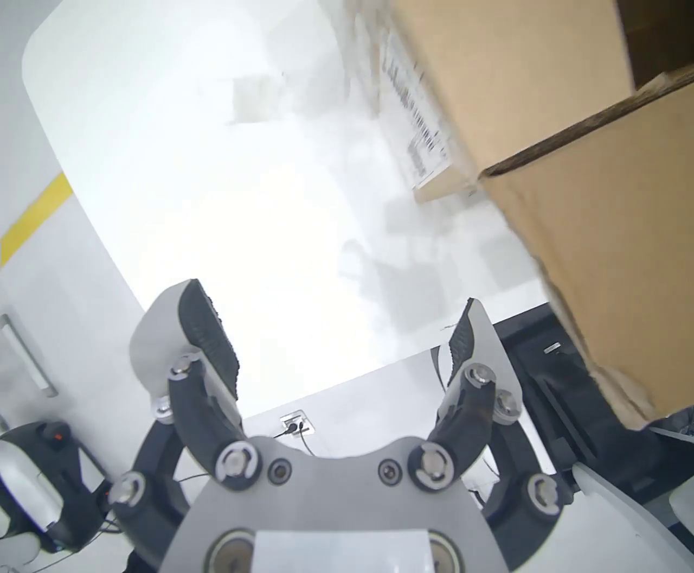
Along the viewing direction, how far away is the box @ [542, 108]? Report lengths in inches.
About 4.3 in from the camera.
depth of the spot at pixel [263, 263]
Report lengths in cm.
Approximately 30.9 cm.
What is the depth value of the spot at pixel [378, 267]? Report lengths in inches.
11.6 in.
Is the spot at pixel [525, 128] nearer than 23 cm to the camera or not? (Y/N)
Y.
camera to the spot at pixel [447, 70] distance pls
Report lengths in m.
I'd say 0.110 m.
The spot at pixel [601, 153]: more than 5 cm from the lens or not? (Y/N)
Y.
